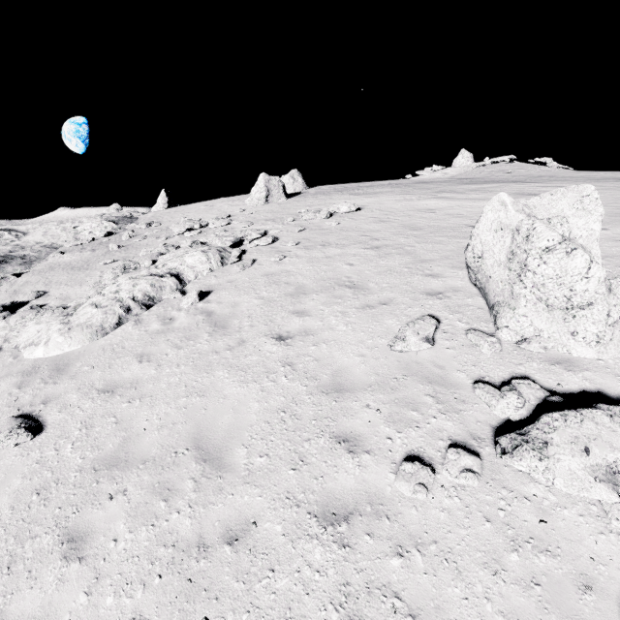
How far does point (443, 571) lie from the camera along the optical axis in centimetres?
353

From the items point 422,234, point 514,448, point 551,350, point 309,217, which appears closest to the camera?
point 514,448

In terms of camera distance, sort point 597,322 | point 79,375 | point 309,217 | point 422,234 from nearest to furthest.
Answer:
point 597,322 < point 79,375 < point 422,234 < point 309,217

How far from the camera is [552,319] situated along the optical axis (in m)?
5.93

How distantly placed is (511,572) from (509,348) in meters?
3.91

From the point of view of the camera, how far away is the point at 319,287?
984 cm

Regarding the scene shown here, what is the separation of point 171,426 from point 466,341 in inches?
244

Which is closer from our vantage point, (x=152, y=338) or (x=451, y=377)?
(x=451, y=377)

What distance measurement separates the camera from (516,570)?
3.44 meters

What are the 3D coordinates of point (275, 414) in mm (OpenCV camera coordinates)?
(-639, 1936, 5762)

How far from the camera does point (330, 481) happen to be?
455 centimetres

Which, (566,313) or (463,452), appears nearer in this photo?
(463,452)

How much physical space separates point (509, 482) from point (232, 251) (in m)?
12.4

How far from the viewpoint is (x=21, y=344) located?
9.44 metres

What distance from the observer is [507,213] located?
634 cm

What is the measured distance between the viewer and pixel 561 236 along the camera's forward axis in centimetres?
556

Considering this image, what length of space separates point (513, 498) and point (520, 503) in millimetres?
87

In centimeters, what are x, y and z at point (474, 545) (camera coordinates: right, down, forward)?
(195, 280, 367)

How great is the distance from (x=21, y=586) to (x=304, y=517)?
3.76 meters

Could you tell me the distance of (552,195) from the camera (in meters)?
8.61

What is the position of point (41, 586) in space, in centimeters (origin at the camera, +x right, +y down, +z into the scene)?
(-347, 357, 400)

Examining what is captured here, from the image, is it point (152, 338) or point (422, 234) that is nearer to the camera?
point (152, 338)

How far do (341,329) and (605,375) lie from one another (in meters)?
4.95
